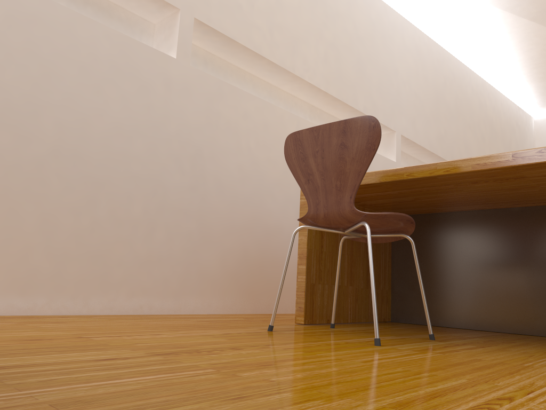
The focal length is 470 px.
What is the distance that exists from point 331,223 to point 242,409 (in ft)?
3.47

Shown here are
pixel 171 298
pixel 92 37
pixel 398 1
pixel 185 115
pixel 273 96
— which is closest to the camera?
pixel 92 37

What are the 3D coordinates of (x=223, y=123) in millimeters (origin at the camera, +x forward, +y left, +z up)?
(2481, 262, 427)

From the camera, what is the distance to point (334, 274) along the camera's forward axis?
2.12 meters

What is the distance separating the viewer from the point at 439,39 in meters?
5.08

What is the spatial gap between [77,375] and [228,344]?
20.0 inches

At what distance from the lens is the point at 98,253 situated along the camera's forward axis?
192cm

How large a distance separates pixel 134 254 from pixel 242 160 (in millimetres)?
823

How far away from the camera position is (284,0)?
2948 millimetres

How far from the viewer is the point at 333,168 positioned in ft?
5.05

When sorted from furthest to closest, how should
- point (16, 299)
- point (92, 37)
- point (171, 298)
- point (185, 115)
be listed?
point (185, 115), point (171, 298), point (92, 37), point (16, 299)

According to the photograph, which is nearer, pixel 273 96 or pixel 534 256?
pixel 534 256

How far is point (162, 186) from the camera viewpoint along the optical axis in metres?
2.17

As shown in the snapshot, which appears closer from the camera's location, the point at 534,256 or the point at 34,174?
the point at 34,174

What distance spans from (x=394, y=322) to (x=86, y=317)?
152 cm

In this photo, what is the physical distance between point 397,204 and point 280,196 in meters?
0.78

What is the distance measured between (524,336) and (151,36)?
225cm

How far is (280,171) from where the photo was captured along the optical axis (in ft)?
9.16

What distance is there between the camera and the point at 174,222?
86.7 inches

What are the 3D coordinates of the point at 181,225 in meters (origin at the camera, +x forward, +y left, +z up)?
(2.23, 0.43, -0.10)

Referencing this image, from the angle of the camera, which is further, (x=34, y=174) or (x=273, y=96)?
(x=273, y=96)

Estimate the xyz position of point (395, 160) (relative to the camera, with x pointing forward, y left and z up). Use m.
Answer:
(3.88, -1.00, 0.36)

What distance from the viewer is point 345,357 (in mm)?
1055
